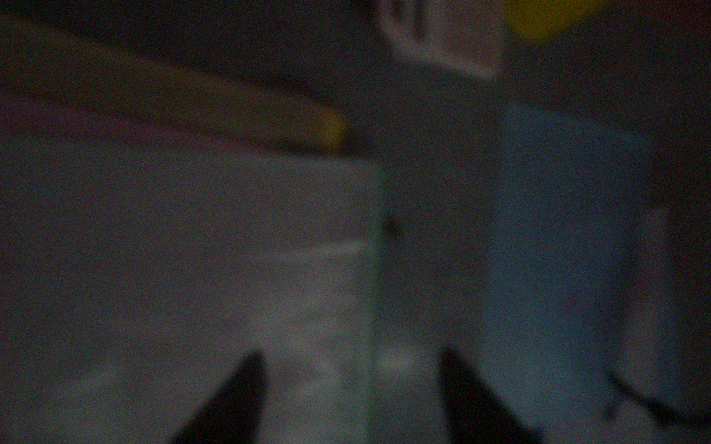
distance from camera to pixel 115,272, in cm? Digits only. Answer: 16.7
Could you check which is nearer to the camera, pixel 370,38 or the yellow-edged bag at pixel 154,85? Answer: yellow-edged bag at pixel 154,85
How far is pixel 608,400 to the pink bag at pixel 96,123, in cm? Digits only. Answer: 63.4
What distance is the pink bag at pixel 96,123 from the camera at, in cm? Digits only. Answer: 16.0
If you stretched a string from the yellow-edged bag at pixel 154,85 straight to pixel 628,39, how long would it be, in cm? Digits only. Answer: 50.8
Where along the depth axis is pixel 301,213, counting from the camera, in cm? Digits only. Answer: 20.1
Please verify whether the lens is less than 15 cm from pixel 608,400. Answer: Nope.
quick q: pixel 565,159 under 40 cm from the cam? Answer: Yep.
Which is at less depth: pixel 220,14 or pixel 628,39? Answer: pixel 220,14
